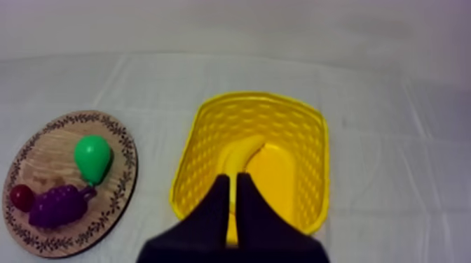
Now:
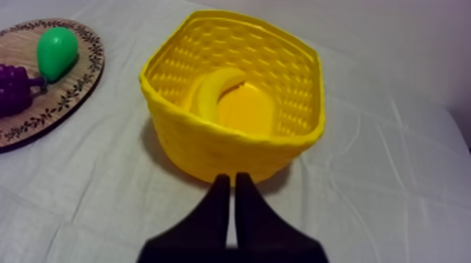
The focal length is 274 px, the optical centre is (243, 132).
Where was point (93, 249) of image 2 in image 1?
out of view
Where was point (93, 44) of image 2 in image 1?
[122, 136]
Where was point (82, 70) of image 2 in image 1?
[120, 167]
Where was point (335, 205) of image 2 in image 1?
[356, 247]
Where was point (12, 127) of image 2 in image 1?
[79, 233]
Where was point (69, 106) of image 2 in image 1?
[120, 207]
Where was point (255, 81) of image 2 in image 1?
[274, 140]
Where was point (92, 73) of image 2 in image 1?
[129, 169]
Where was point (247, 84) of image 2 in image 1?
[267, 144]
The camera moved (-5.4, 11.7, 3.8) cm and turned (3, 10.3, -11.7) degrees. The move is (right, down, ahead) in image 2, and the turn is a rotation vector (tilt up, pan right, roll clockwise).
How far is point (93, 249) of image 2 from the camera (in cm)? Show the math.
In image 1: out of view, so can't triangulate
Depth by eye: about 20.8 cm
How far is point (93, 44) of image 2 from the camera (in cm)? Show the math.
In image 1: (122, 136)
Lens distortion: too large to triangulate
Depth by eye: about 37.2 cm
